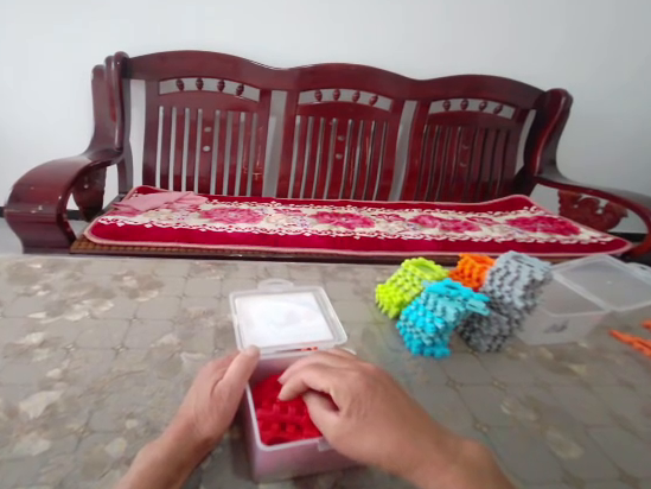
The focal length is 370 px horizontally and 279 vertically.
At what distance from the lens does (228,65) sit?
111.8 centimetres

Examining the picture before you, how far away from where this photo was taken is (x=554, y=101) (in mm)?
1446

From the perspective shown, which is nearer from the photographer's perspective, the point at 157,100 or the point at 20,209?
the point at 20,209

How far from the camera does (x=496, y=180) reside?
63.41 inches

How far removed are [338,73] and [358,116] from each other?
214 millimetres

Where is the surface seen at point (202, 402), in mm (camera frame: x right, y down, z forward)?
(-111, 184, 352)

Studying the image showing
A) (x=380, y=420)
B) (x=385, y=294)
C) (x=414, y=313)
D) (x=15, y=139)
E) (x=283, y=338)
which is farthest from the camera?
(x=15, y=139)

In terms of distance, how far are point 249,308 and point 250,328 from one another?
0.03 m

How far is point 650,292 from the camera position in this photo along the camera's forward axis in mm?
624

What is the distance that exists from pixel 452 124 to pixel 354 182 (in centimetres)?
47.9

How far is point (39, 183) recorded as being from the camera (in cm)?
78.3

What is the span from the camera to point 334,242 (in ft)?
3.36

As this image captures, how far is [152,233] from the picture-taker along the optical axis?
93.2 centimetres

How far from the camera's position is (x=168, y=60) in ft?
3.46

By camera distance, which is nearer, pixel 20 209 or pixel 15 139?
pixel 20 209

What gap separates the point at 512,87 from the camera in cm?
143.2

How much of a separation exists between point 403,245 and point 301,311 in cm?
67.3

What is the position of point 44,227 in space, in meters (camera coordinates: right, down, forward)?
(-0.654, -0.045, 0.790)

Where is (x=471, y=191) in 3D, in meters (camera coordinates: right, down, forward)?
(0.585, -0.291, 1.596)

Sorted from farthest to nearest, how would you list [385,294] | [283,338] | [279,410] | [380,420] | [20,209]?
[20,209] → [385,294] → [283,338] → [279,410] → [380,420]

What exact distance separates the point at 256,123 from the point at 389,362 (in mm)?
1127

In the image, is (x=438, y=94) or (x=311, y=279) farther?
(x=438, y=94)

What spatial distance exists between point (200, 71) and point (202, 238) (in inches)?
30.41
